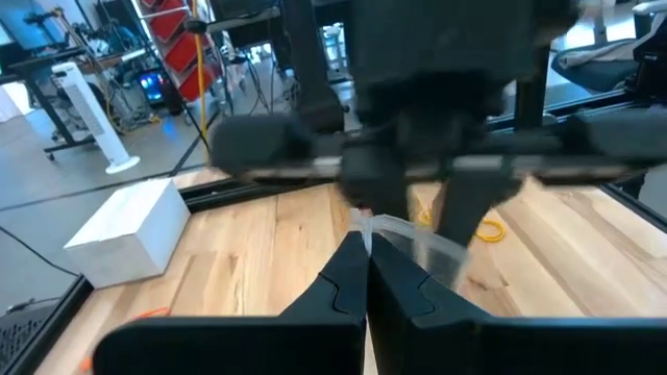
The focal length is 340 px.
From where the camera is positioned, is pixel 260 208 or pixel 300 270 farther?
pixel 260 208

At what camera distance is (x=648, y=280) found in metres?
0.319

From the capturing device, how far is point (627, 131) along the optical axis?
0.120m

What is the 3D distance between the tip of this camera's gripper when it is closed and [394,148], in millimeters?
51

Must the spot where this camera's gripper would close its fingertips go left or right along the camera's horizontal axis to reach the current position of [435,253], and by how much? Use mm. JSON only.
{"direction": "right", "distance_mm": 29}

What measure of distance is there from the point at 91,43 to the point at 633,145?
4.532 metres

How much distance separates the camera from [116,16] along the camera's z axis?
142.18 inches

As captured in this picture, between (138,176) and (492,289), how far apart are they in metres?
2.988

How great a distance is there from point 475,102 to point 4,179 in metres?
4.688

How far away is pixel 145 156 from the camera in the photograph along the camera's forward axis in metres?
3.125

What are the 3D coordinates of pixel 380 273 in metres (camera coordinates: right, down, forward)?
(0.010, 0.019, 0.078)

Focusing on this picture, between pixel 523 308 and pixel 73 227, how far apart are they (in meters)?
2.725

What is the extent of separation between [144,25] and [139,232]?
11.881ft

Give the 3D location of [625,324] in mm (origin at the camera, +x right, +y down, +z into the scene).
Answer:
(30, 14, 35)

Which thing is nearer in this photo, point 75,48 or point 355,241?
point 355,241

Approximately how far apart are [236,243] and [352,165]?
0.411 m

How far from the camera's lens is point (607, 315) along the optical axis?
30.1 centimetres

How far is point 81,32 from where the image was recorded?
135.62 inches

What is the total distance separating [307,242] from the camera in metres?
0.476

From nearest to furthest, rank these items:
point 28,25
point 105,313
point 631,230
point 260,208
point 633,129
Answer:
point 633,129, point 631,230, point 105,313, point 260,208, point 28,25

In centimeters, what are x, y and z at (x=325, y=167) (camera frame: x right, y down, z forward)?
(-0.5, -1.1, 16.0)

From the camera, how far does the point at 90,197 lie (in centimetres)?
259.0

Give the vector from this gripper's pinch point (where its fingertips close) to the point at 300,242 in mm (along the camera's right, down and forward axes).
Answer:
(-60, 54, 369)

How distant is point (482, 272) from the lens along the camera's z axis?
370mm

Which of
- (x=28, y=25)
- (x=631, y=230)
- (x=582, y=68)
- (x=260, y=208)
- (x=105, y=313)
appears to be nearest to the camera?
(x=631, y=230)

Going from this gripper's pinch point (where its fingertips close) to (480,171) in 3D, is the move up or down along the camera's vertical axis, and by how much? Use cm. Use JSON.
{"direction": "up", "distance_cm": 2.6}

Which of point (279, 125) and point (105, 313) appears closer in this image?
point (279, 125)
